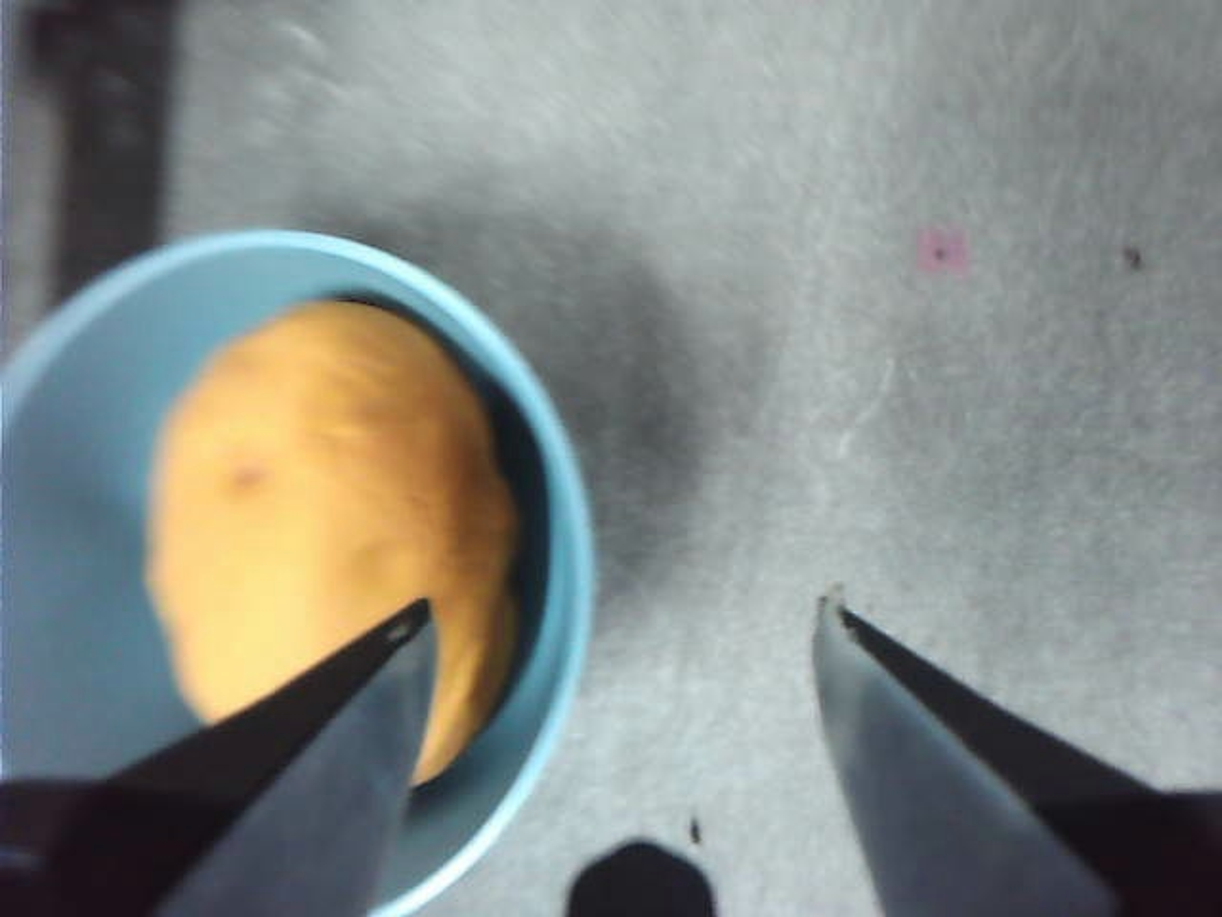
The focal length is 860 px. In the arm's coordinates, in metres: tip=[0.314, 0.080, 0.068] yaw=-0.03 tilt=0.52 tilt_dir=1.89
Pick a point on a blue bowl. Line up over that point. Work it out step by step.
Blue bowl: at (90, 702)
Spot straight below the gripper: (674, 603)
Offset right in the image ~ -0.112 m
Offset up in the image ~ -0.020 m
Image right, in the arm's axes = (cos(yaw), sin(yaw)) = (cos(-0.03), sin(-0.03)) = (1.000, -0.030)
Image up, in the arm's axes = (-sin(yaw), cos(yaw)) = (0.030, 1.000)
Move = offset right * image right + offset up * image up = -0.112 * (1.000, -0.030) + (-0.020) * (0.030, 1.000) = (-0.113, -0.017) m
New position = tip + move = (0.314, 0.080) + (-0.113, -0.017) = (0.201, 0.063) m
Distance to move = sqrt((-0.113)**2 + (-0.017)**2) = 0.114 m
Lined up before the move (within 0.02 m)? 0.114 >= 0.02, so no
